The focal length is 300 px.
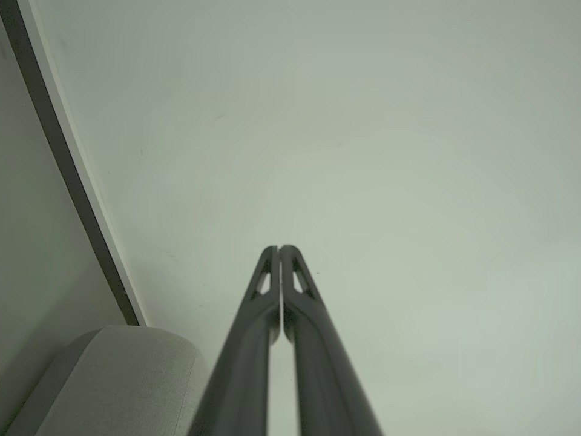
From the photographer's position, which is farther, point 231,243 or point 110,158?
point 231,243

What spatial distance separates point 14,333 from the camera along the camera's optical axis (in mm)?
512

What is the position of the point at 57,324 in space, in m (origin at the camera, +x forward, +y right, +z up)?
(0.621, -0.532, -0.242)

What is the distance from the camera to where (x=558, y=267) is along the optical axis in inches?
31.78

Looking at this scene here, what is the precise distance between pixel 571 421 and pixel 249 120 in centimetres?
188.8

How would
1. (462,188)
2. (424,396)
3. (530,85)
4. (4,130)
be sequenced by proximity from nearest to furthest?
(4,130)
(530,85)
(462,188)
(424,396)

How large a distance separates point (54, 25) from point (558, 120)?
3.215 ft

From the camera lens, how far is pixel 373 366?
41.17 inches

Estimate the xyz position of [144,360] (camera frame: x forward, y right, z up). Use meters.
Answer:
(0.573, -0.300, -0.292)

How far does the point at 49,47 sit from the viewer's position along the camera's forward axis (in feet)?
1.694

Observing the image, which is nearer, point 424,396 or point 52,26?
point 52,26

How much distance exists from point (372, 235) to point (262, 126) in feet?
1.241

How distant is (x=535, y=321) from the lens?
3.028 feet

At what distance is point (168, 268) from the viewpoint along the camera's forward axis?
0.803 metres

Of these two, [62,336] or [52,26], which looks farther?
[62,336]

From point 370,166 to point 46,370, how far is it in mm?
825

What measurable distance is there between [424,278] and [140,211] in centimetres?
77.5

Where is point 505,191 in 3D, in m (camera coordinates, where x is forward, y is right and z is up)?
(0.692, 0.489, 0.061)

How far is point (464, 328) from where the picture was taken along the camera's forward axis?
0.942 m

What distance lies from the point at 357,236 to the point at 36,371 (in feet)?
2.556

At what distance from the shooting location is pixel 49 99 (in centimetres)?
55.7

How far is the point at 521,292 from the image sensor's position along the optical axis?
857mm

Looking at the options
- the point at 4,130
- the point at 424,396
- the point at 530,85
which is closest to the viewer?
the point at 4,130
